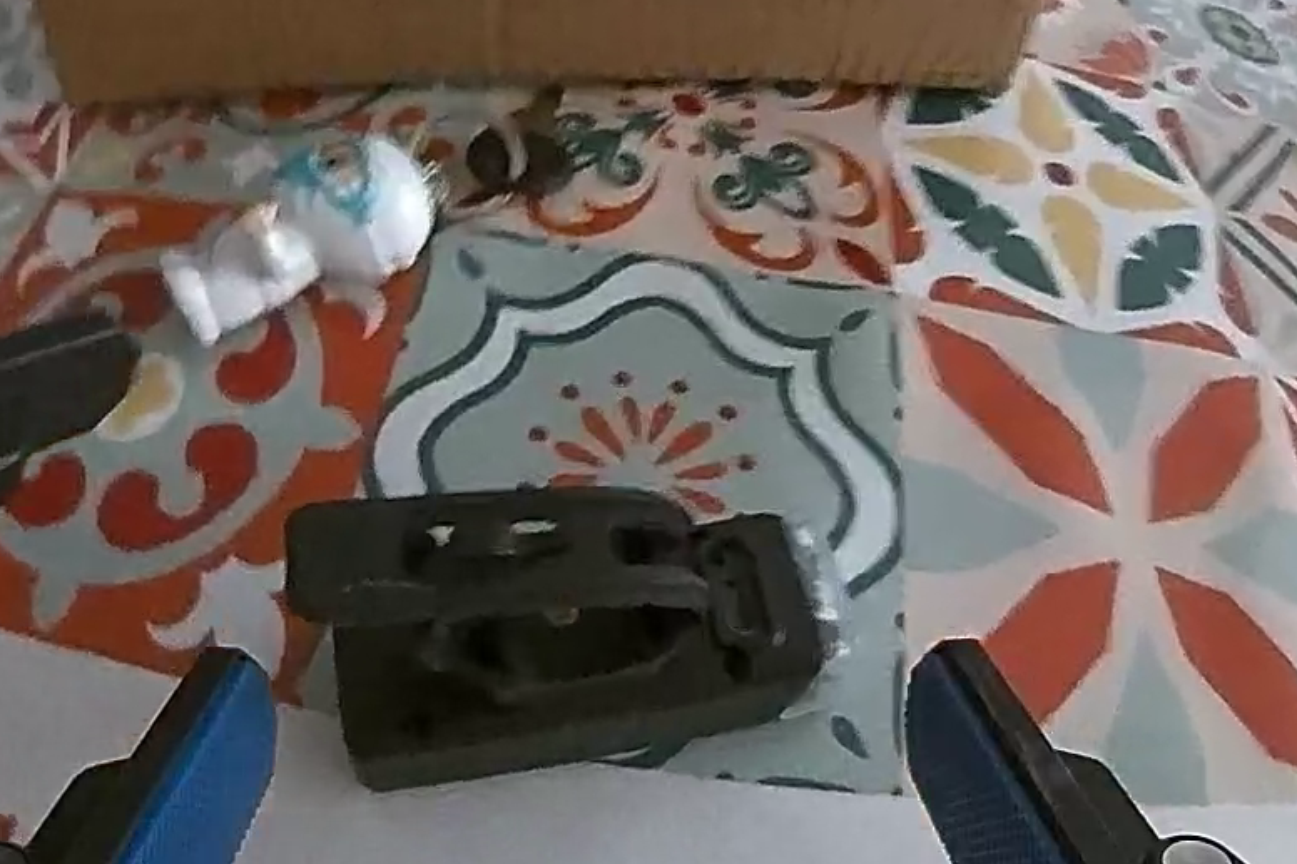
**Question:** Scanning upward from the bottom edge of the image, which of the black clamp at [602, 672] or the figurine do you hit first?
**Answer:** the black clamp

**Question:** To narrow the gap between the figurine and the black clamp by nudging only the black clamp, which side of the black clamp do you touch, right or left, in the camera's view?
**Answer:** right

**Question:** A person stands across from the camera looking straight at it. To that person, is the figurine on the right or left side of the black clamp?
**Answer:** right

